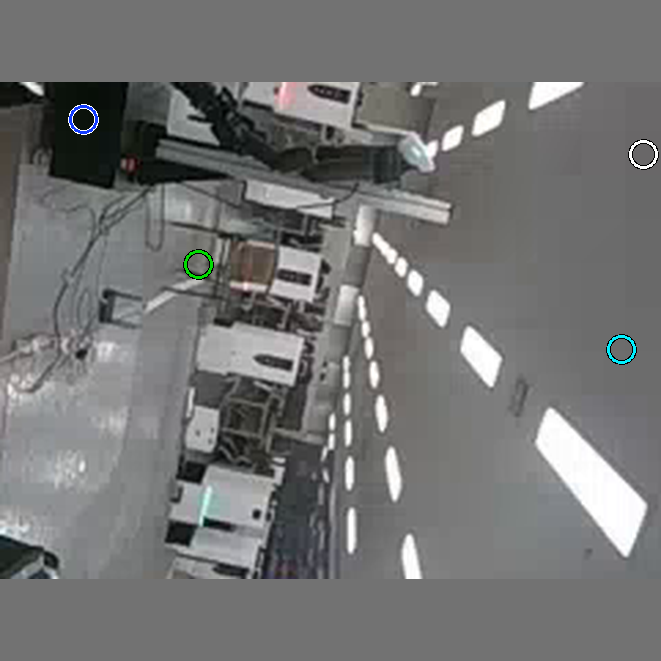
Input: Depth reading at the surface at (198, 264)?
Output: 5.26 meters.
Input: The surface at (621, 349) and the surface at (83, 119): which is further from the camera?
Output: The surface at (621, 349).
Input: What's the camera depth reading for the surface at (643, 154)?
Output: 3.26 meters.
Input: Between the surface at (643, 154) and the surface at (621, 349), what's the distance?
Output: 1.11 meters.
